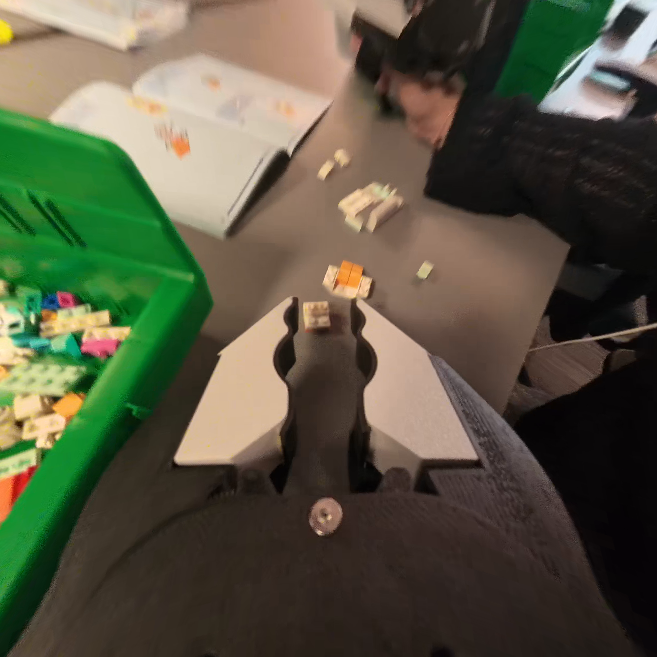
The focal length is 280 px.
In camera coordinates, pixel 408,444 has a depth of 6.7 cm.
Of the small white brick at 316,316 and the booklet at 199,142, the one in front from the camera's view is the small white brick.
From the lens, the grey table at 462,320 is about 20.3 cm away.
